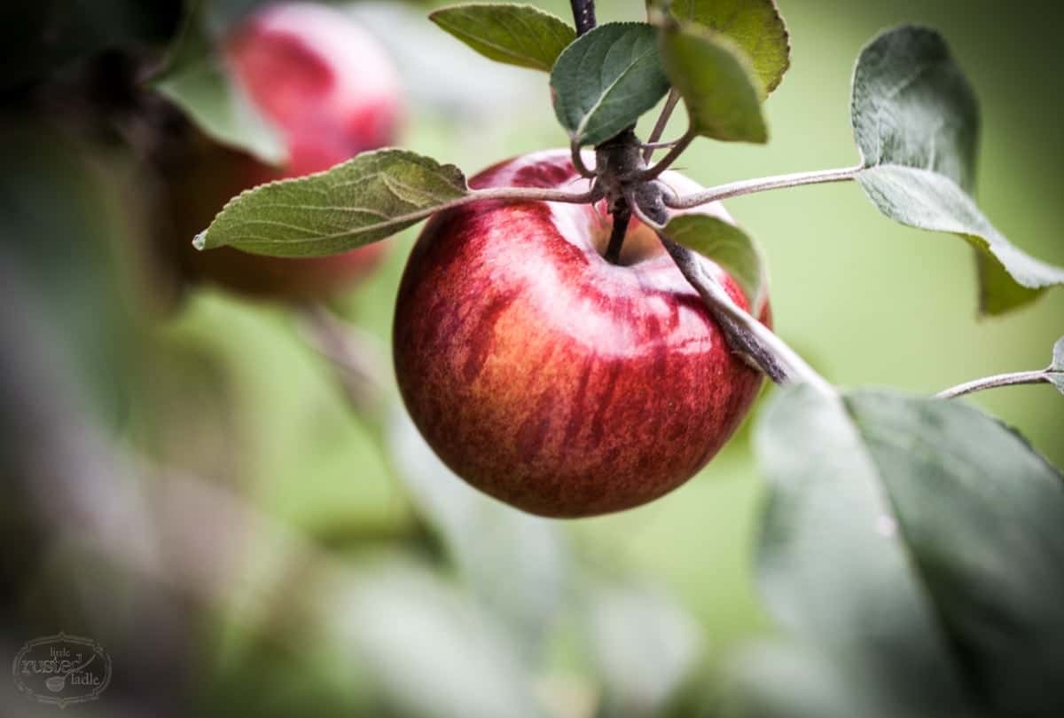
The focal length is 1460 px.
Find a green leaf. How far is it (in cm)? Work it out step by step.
Location: (337, 207)
Endpoints: (195, 240), (463, 177)
Apparent size = √((463 − 195)² + (240 − 177)²) = 275 px
Real size ≈ 5.3 cm
Distance = focal length × real size / apparent size = 1460 × 5.3 / 275 = 28.1 cm
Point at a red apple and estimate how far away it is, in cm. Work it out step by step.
Location: (563, 350)
Endpoints: (422, 234), (700, 468)
Apparent size = √((700 − 422)² + (468 − 234)²) = 363 px
Real size ≈ 7.3 cm
Distance = focal length × real size / apparent size = 1460 × 7.3 / 363 = 29.4 cm
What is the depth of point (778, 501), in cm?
25.3
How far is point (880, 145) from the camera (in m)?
0.306
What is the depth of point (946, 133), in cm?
33.2
